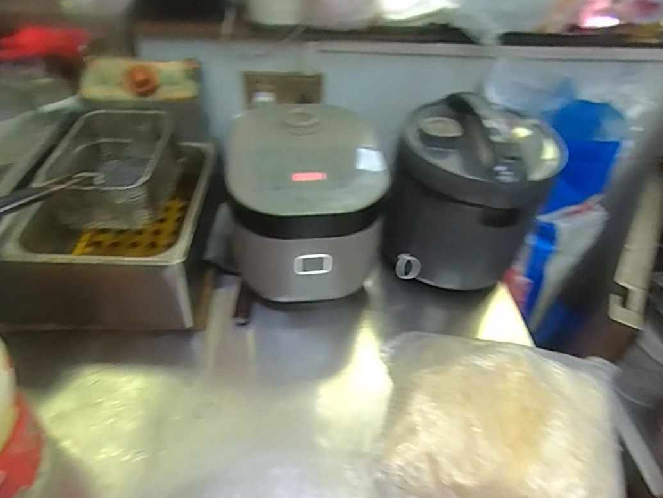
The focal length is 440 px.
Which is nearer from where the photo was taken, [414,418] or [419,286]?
[414,418]

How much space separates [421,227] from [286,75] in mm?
456

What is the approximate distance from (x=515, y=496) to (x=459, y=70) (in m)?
0.85

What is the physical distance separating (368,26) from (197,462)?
823 millimetres

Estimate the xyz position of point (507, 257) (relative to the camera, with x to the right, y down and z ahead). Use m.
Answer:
(0.337, 0.017, 0.855)

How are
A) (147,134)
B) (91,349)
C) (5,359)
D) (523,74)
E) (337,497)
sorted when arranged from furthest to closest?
(523,74), (147,134), (91,349), (337,497), (5,359)

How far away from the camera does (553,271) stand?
102.8 centimetres

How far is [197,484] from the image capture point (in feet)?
2.02

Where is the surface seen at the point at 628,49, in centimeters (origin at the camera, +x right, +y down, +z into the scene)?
(67.5, -45.4, 100.5)

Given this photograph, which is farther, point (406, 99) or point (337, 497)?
point (406, 99)

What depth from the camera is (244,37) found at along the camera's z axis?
859 mm

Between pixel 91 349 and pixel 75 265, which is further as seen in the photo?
pixel 91 349

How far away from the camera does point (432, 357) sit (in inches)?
27.24

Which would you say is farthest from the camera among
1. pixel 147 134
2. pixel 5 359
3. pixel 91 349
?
pixel 147 134

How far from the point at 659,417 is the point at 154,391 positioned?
145.1cm

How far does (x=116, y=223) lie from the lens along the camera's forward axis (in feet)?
2.42

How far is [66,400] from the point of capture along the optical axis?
2.254 ft

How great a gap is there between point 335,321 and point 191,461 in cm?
33.3

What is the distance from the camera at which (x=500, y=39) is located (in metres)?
0.95

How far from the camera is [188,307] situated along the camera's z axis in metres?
0.75

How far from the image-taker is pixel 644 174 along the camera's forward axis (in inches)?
45.08

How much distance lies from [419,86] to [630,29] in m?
0.47

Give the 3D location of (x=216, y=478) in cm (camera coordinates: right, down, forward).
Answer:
(-16.1, 31.9, 62.3)
